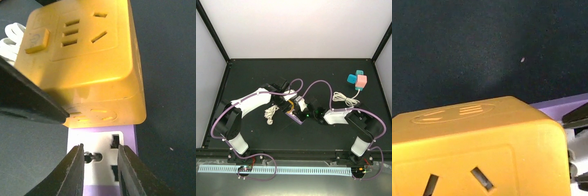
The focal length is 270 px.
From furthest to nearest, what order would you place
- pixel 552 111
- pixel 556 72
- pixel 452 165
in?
pixel 556 72
pixel 552 111
pixel 452 165

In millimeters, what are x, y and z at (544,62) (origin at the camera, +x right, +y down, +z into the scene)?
(31, -20, 161)

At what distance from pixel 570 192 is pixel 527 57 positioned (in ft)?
0.332

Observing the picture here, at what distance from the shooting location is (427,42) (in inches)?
6.06

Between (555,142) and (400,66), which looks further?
(400,66)

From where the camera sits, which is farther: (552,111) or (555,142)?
(552,111)

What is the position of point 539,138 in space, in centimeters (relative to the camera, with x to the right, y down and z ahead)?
(1.2, 1.0, 6.8)

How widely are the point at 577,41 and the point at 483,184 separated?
120 millimetres

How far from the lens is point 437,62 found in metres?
0.155

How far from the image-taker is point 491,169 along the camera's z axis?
67mm

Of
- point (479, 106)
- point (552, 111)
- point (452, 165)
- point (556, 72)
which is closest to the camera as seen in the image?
point (452, 165)

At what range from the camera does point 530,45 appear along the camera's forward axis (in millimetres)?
160

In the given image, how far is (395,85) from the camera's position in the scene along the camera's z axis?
0.502 feet

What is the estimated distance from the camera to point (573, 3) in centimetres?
16.1

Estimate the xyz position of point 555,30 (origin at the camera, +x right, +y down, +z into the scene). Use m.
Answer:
(0.037, -0.037, 0.161)

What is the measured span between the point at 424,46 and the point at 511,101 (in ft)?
0.231

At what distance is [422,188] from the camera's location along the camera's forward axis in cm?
6.6

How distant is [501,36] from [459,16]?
0.085ft

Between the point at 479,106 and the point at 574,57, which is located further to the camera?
the point at 574,57

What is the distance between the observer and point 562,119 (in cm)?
11.9

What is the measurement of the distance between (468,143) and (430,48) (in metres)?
0.100

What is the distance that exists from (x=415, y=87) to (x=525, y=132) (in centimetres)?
10.1

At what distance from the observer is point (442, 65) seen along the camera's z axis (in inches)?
6.11
